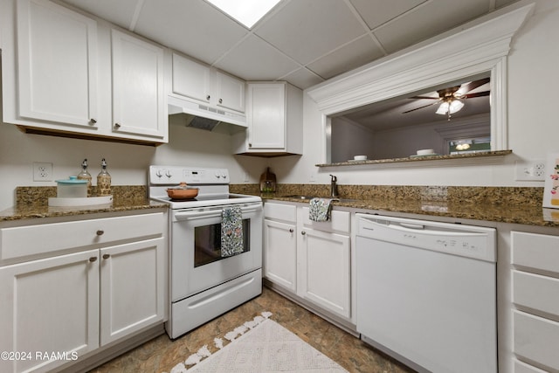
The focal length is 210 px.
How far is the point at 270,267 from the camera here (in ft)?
6.68

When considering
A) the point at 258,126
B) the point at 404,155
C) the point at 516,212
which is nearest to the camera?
the point at 516,212

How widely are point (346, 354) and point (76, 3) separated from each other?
2.78m

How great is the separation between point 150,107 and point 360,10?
5.36 ft

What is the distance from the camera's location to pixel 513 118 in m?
1.31

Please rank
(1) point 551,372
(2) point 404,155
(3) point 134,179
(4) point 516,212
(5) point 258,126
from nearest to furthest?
(1) point 551,372 < (4) point 516,212 < (3) point 134,179 < (5) point 258,126 < (2) point 404,155

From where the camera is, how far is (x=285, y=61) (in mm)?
1912

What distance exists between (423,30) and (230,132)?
1.92 meters

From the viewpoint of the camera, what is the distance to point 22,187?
4.48ft

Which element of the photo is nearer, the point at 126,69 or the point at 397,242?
the point at 397,242

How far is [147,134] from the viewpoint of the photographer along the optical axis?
162cm

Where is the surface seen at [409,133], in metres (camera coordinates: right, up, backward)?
(2.88, 1.18, -4.65)

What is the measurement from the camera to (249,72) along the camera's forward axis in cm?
209

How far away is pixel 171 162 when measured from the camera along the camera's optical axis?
2008 mm

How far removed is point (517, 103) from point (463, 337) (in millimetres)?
1404

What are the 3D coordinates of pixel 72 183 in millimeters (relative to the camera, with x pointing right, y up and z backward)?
(-1326, 17, -1338)

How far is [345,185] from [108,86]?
81.8 inches

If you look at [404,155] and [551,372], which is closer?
[551,372]

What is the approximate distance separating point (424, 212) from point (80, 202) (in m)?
2.05

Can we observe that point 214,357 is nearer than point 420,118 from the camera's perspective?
Yes

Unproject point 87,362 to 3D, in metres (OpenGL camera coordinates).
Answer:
(-1.11, -1.02, -1.21)

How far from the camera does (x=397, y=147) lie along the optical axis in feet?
15.7

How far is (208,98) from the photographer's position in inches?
76.4
